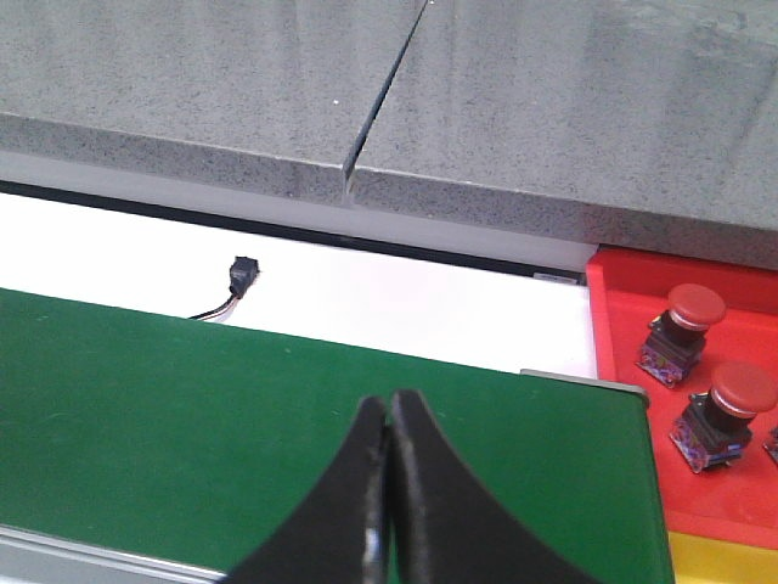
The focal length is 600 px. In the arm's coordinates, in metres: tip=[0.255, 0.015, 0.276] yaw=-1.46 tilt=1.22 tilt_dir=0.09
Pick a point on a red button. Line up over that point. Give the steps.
Red button: at (695, 303)
Going straight down, the gripper lands: below the picture
Offset right in the picture ~ 0.217 m
Offset up in the picture ~ 0.236 m
Picture right, in the arm's axes = (cos(yaw), sin(yaw)) = (cos(-1.46), sin(-1.46)) = (0.111, -0.994)
Picture up, in the arm's axes = (-sin(yaw), cos(yaw)) = (0.994, 0.111)
Move = offset right * picture right + offset up * picture up = 0.217 * (0.111, -0.994) + 0.236 * (0.994, 0.111) = (0.259, -0.190) m
New position = tip + move = (0.255, 0.015) + (0.259, -0.190) = (0.514, -0.175) m
Length of the move = sqrt(0.259**2 + (-0.190)**2) = 0.321 m
Already lined up (within 0.02 m)? 0.321 >= 0.02, so no
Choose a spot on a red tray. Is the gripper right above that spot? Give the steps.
Red tray: at (722, 504)
Going straight down, the gripper lands: below the picture
Offset right in the picture ~ 0.222 m
Offset up in the picture ~ 0.132 m
Picture right, in the arm's axes = (cos(yaw), sin(yaw)) = (cos(-1.46), sin(-1.46)) = (0.111, -0.994)
Picture up, in the arm's axes = (-sin(yaw), cos(yaw)) = (0.994, 0.111)
Move = offset right * picture right + offset up * picture up = 0.222 * (0.111, -0.994) + 0.132 * (0.994, 0.111) = (0.156, -0.206) m
New position = tip + move = (0.255, 0.015) + (0.156, -0.206) = (0.411, -0.191) m
Length of the move = sqrt(0.156**2 + (-0.206)**2) = 0.258 m
Lined up (within 0.02 m)? 0.258 >= 0.02, so no
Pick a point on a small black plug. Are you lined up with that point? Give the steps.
Small black plug: at (244, 270)
Going straight down, the gripper lands: below the picture
Offset right in the picture ~ -0.115 m
Offset up in the picture ~ 0.328 m
Picture right, in the arm's axes = (cos(yaw), sin(yaw)) = (cos(-1.46), sin(-1.46)) = (0.111, -0.994)
Picture up, in the arm's axes = (-sin(yaw), cos(yaw)) = (0.994, 0.111)
Move = offset right * picture right + offset up * picture up = -0.115 * (0.111, -0.994) + 0.328 * (0.994, 0.111) = (0.313, 0.151) m
New position = tip + move = (0.255, 0.015) + (0.313, 0.151) = (0.568, 0.166) m
Length of the move = sqrt(0.313**2 + 0.151**2) = 0.348 m
Lined up (within 0.02 m)? 0.348 >= 0.02, so no
